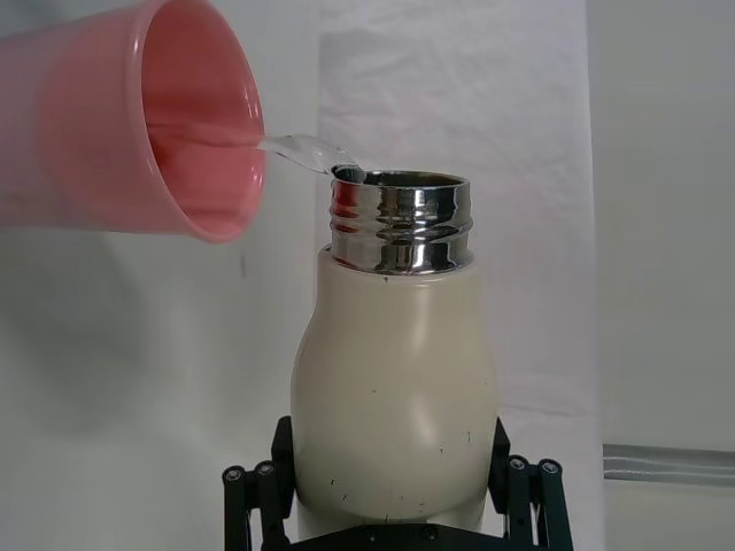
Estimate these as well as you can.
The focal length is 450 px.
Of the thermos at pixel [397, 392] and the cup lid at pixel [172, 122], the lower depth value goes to the thermos.
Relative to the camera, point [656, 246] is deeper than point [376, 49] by 159 millimetres.
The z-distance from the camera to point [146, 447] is 223 millimetres.
